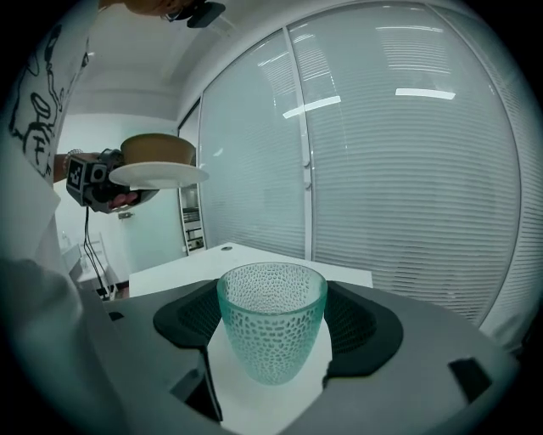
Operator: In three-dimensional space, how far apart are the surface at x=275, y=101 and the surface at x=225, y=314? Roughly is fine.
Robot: Somewhere around 0.92m.
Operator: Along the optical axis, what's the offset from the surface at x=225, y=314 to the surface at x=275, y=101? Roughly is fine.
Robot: My estimate is 0.54m.
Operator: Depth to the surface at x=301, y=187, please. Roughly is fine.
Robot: That's 0.60m.
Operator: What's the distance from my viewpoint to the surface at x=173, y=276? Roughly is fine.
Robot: About 0.43m.
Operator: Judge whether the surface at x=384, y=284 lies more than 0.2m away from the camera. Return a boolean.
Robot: True
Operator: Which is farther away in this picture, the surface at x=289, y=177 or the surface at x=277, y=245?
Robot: Farther: the surface at x=277, y=245
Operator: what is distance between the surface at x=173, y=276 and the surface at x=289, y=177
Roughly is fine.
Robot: Just about 0.70m.
